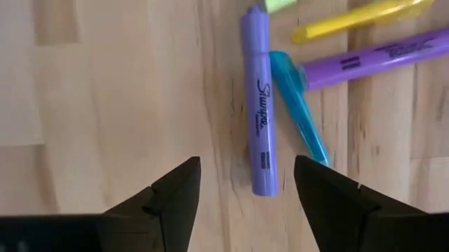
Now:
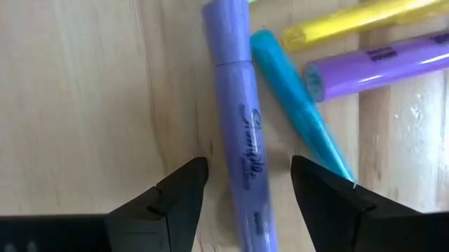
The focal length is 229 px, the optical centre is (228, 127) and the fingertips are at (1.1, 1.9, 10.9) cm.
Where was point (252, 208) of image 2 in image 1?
[260, 150]
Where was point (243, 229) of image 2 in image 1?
[255, 164]
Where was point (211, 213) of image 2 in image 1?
[240, 156]
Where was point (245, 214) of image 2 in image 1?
[255, 153]
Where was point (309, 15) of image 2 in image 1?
[311, 19]
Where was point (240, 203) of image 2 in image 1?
[253, 145]
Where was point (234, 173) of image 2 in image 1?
[251, 125]
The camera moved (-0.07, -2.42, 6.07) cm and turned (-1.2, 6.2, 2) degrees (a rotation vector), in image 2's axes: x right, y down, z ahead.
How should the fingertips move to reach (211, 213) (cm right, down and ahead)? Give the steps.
Same point in image 1: (240, 156)
Lens distortion: small
With the camera's turn undone = (240, 156) rotated by (1.2, -6.2, -2) degrees = (216, 151)
Parallax in y = 151 - 213 = -62 px
Pixels from centre = 151 - 127 = 24 px
Depth = (focal length * move down - pixels from centre * move ahead) / parallax = (229 * (-2.42) - 24 * 6.07) / (-62) = (-554.18 - 145.68) / (-62) = -699.86 / (-62) = 11.3 cm
Right of the camera = (x - centre x) * depth / focal length = (211 - 228) * 11.3 / 229 = -0.8 cm
Down from the camera = (y - centre y) * depth / focal length = (213 - 127) * 11.3 / 229 = 4.2 cm
Offset = (right, down, depth) - fingertips = (-0.8, 4.2, 11.3) - (1.1, 1.9, 10.9) = (-1.9, 2.3, 0.4) cm
Is that point where the fingertips would close? no
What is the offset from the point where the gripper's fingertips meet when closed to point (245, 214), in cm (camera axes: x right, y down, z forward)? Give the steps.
Same point in image 1: (255, 153)
Lens distortion: small
With the camera's turn undone = (255, 153) rotated by (1.2, -6.2, -2) degrees = (231, 147)
Parallax in y = 147 - 214 = -67 px
Pixels from centre = 147 - 127 = 20 px
Depth = (focal length * move down - pixels from centre * move ahead) / parallax = (229 * (-2.42) - 20 * 6.07) / (-67) = (-554.18 - 121.4) / (-67) = -675.58 / (-67) = 10.1 cm
Right of the camera = (x - centre x) * depth / focal length = (245 - 228) * 10.1 / 229 = 0.7 cm
Down from the camera = (y - centre y) * depth / focal length = (214 - 127) * 10.1 / 229 = 3.8 cm
Offset = (right, down, depth) - fingertips = (0.7, 3.8, 10.1) - (1.1, 1.9, 10.9) = (-0.4, 1.9, -0.8) cm
Is that point where the fingertips would close? maybe
